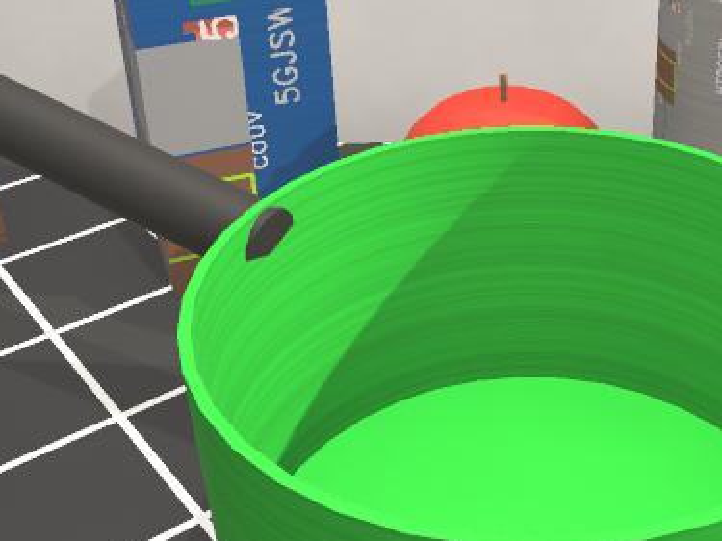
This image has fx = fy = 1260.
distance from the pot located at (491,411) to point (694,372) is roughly 0.066 m
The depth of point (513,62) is 0.546 m.
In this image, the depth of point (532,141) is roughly 0.374 m.
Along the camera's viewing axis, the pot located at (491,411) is 0.408 m out.
